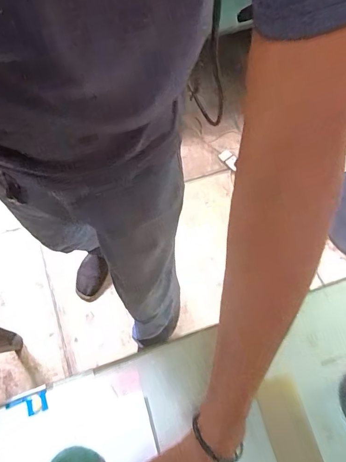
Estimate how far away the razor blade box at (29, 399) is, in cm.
44.9
